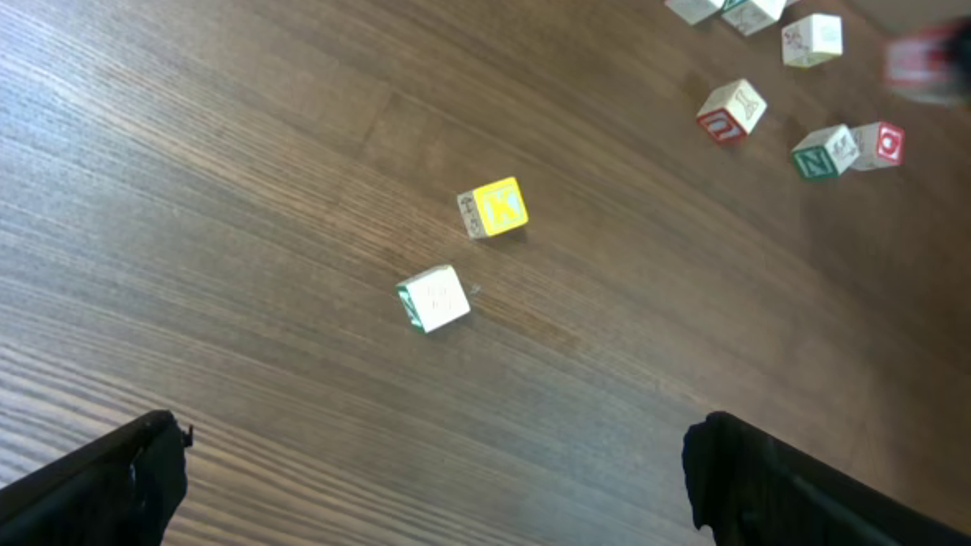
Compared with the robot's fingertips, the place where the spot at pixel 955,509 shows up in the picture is lower.
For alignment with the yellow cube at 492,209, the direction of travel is right.
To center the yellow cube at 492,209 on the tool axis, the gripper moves 29 mm right and 47 mm down.
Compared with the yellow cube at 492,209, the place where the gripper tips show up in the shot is lower.
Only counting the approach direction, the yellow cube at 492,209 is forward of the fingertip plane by 230 mm.
